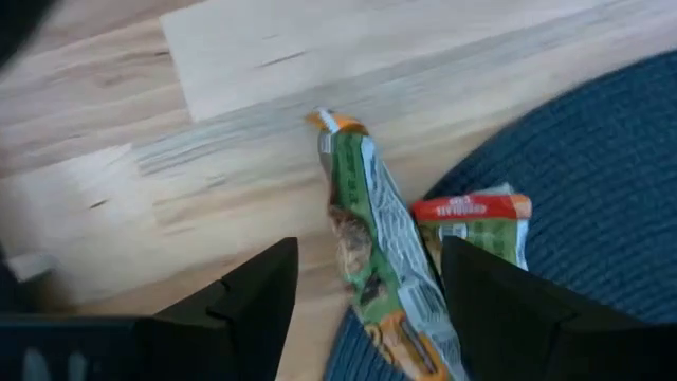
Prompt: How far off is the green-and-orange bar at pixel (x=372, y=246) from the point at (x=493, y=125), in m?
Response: 0.073 meters

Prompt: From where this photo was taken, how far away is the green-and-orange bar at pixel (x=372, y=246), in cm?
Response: 12.6 centimeters

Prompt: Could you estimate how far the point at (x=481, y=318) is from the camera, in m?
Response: 0.081 meters

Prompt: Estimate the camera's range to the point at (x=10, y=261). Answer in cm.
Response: 15.5 centimeters

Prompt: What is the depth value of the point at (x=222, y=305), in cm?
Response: 6.4 centimeters

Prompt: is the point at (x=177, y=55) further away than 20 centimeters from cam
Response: no

